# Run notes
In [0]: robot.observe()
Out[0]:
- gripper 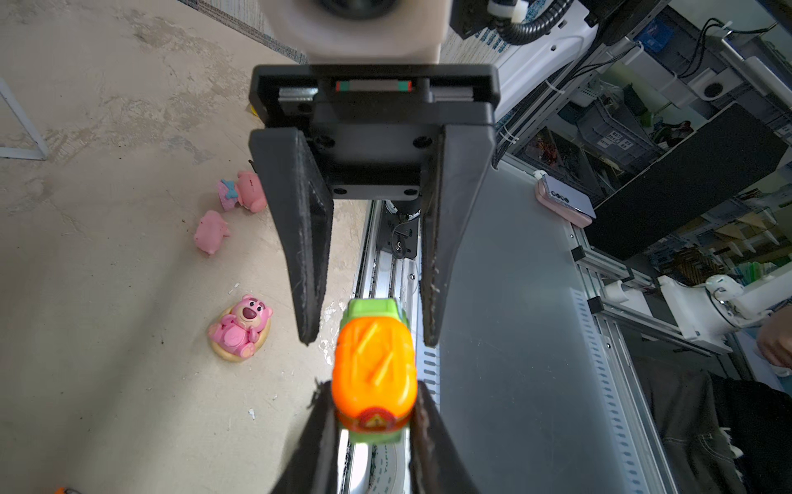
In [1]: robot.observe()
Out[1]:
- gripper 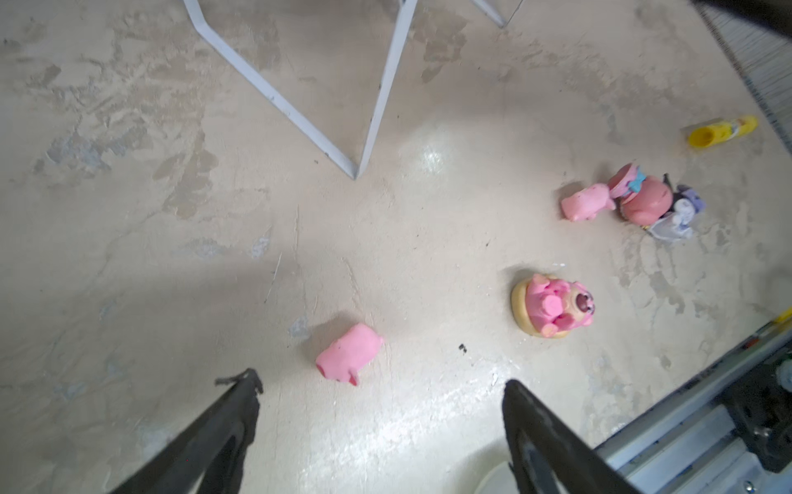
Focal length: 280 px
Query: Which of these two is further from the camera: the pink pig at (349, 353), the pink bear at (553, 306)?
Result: the pink bear
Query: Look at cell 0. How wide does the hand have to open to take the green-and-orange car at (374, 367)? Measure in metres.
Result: 0.024m
